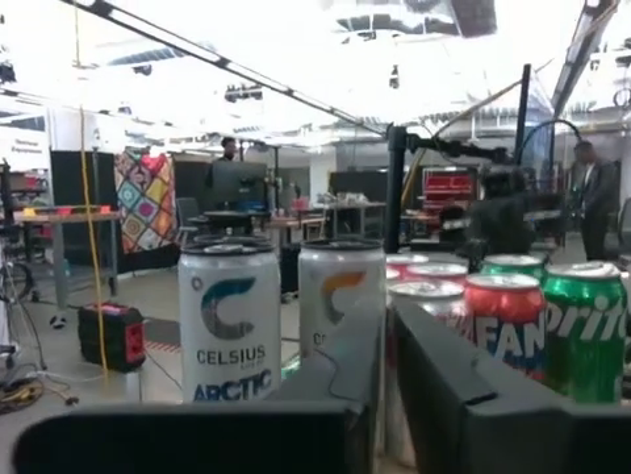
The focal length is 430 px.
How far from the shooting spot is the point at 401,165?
1.28 m

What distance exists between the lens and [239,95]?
5.20m

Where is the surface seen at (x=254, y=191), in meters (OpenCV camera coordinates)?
(-0.651, -0.493, 4.713)

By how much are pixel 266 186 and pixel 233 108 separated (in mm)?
1216

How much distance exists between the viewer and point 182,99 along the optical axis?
17.351 ft

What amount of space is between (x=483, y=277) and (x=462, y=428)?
0.917 ft

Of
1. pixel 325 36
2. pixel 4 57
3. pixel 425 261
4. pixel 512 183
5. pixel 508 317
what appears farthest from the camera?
pixel 4 57

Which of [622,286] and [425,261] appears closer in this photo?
[622,286]

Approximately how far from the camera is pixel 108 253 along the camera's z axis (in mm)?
4375

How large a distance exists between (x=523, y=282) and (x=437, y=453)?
0.26 m

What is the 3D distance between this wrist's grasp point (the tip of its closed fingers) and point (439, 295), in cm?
17.5

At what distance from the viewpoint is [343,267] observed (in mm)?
250

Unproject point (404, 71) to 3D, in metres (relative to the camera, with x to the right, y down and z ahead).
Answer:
(1.021, -1.883, 4.804)

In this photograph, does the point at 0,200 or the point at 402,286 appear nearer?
the point at 402,286

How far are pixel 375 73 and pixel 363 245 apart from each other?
16.369ft

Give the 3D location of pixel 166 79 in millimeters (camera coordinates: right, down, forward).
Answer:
(-1763, -1872, 5223)

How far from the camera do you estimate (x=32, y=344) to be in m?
3.21

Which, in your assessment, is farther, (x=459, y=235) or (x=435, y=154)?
(x=435, y=154)

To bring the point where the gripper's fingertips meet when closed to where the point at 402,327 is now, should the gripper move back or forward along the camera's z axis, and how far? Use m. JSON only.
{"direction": "back", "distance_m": 0.019}

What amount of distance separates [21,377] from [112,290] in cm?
164.8

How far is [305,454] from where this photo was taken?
3.5cm

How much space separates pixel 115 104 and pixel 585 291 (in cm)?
587.2

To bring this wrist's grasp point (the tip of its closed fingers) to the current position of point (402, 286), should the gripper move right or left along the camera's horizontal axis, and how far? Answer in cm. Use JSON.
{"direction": "right", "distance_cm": 4.3}

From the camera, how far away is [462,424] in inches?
2.31

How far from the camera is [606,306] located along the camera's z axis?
1.017 ft

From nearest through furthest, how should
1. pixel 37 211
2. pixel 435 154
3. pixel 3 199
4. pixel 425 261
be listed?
pixel 425 261
pixel 435 154
pixel 3 199
pixel 37 211

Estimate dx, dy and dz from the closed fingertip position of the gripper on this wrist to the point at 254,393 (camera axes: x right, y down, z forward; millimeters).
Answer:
(-51, 64, 124)
